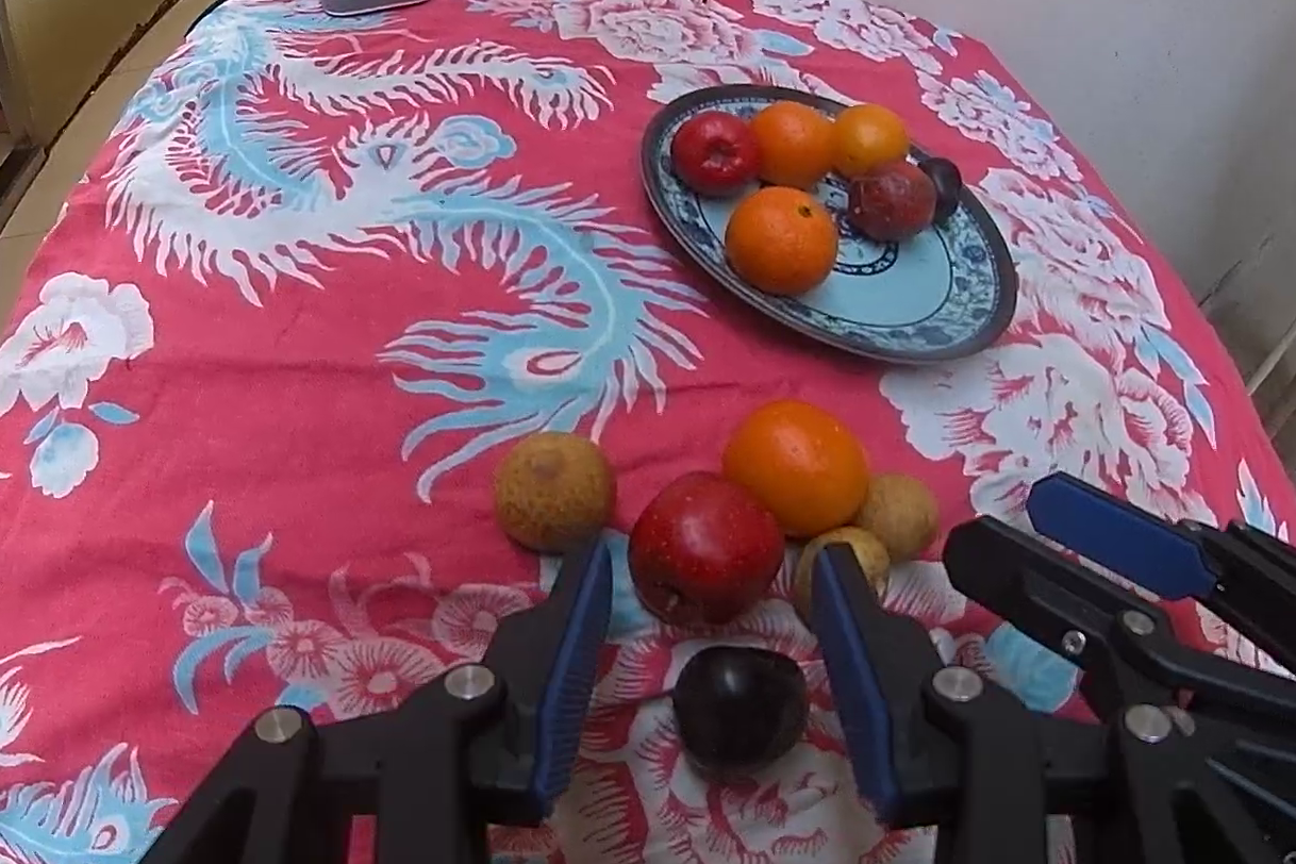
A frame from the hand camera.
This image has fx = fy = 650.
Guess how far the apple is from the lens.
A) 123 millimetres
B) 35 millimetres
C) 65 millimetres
A) 123 millimetres
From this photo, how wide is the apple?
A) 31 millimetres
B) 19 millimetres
A) 31 millimetres
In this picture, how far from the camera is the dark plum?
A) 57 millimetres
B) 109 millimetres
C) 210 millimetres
B) 109 millimetres
